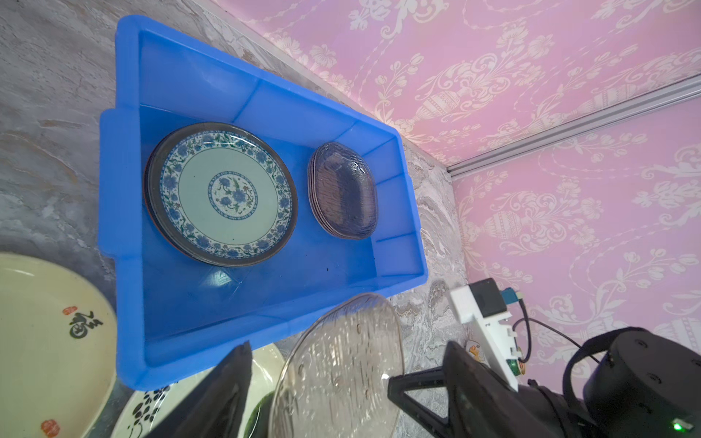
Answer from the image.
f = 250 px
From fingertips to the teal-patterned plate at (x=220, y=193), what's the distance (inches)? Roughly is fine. Around 9 inches to the teal-patterned plate at (x=220, y=193).
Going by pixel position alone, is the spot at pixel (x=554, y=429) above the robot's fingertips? No.
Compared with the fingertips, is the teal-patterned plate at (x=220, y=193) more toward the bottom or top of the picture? The teal-patterned plate at (x=220, y=193) is closer to the top edge than the fingertips.
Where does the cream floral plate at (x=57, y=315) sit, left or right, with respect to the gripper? Left, that's it.
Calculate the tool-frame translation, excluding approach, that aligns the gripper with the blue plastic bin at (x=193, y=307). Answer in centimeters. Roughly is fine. It's 15 centimeters to the left and 10 centimeters down in the gripper's frame.
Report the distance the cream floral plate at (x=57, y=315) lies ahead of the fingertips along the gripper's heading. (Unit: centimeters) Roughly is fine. Roughly 7 centimeters.
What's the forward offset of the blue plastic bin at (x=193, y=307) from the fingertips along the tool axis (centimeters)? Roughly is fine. 12 centimeters in the pointing direction.
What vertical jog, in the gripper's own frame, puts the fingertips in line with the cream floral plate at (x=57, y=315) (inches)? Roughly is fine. It's 2 inches down.
